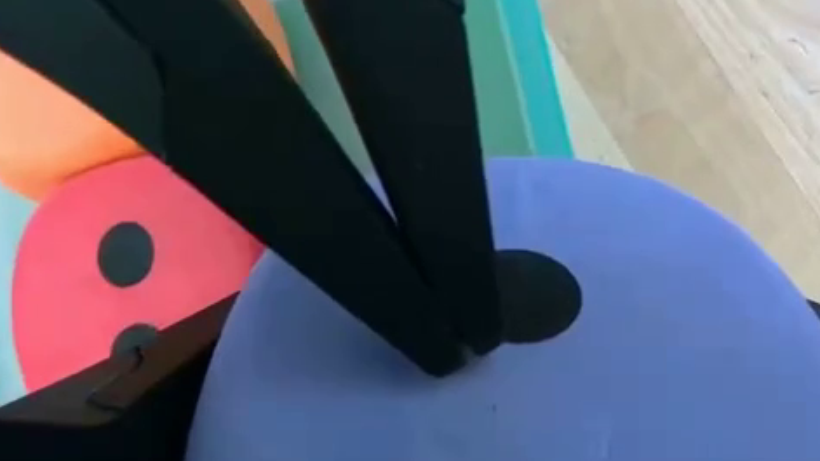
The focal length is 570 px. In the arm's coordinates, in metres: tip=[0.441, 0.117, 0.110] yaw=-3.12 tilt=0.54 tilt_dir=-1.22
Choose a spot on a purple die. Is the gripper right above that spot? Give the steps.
Purple die: at (584, 343)
Going straight down, the gripper lands at: (500, 290)
Gap right in the picture: about 0.015 m
Gap up in the picture: about -0.006 m
Picture right, in the arm's axes = (cos(yaw), sin(yaw)) = (cos(-3.12), sin(-3.12)) = (-1.000, -0.022)
Picture up, in the arm's axes = (-sin(yaw), cos(yaw)) = (0.022, -1.000)
Move = gap right * picture right + gap up * picture up = 0.015 * (-1.000, -0.022) + (-0.006) * (0.022, -1.000) = (-0.015, 0.006) m
New position = tip + move = (0.441, 0.117) + (-0.015, 0.006) = (0.426, 0.123) m
Length of the move = sqrt((-0.015)^2 + 0.006^2) = 0.016 m
Lined up (within 0.02 m)? 0.016 < 0.02, so yes
